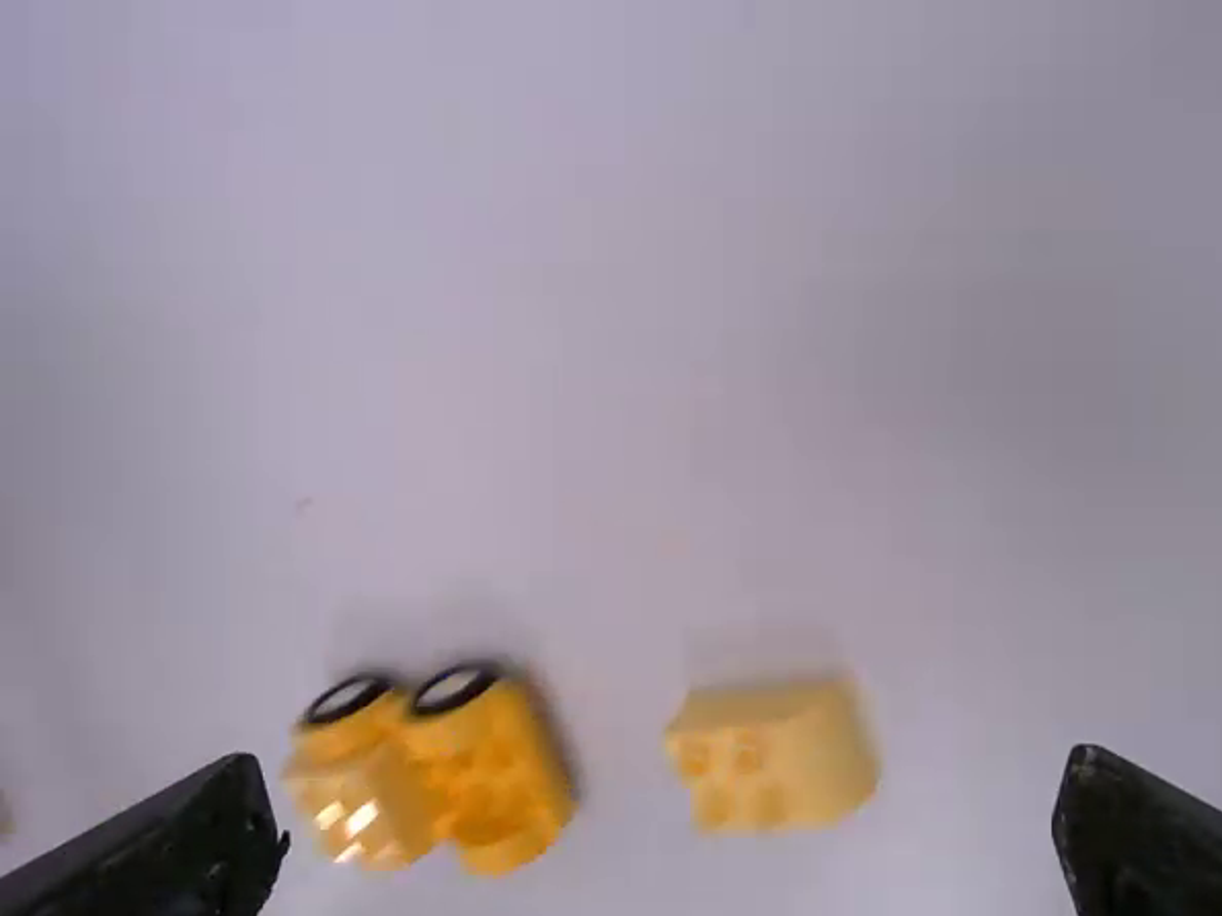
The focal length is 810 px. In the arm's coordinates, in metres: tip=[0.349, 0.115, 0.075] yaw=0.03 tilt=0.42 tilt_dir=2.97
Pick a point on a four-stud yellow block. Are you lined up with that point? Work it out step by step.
Four-stud yellow block: pixel (773, 758)
Going straight down, the gripper lands at: (852, 493)
Offset right in the picture ≈ -0.011 m
Offset up in the picture ≈ -0.065 m
Picture right, in the arm's axes = (cos(yaw), sin(yaw)) = (cos(0.03), sin(0.03)) = (1.000, 0.030)
Picture up, in the arm's axes = (-sin(yaw), cos(yaw)) = (-0.030, 1.000)
Move = offset right × picture right + offset up × picture up = -0.011 × (1.000, 0.030) + (-0.065) × (-0.030, 1.000) = (-0.009, -0.065) m
Target = tip + move = (0.349, 0.115) + (-0.009, -0.065) = (0.340, 0.050) m
Distance to move = √((-0.009)² + (-0.065)²) = 0.066 m
Lined up (within 0.02 m)? 0.066 ≥ 0.02, so no
